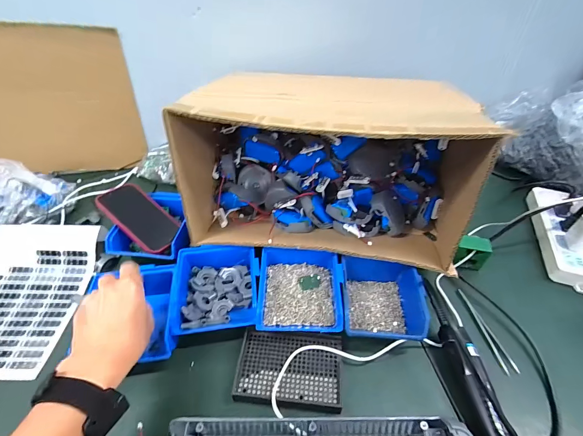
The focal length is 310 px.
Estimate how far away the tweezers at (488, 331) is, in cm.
45.5
